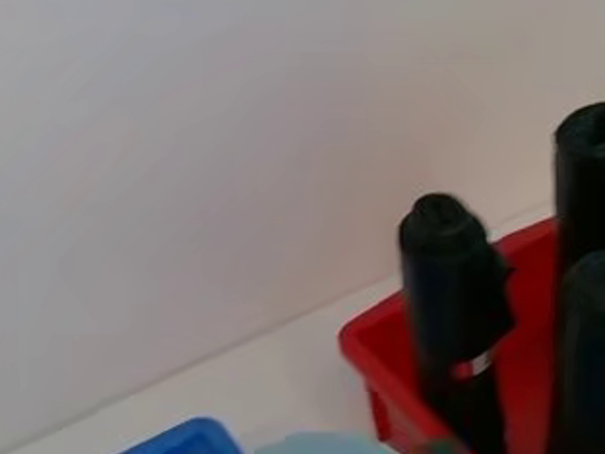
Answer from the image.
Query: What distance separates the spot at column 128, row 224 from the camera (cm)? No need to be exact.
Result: About 42 cm from the camera.
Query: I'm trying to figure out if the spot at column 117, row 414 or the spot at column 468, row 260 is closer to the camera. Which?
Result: Should be the spot at column 468, row 260.
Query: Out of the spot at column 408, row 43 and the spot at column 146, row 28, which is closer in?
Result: The spot at column 146, row 28, I think.
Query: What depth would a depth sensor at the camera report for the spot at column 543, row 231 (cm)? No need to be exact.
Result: It's about 44 cm away.
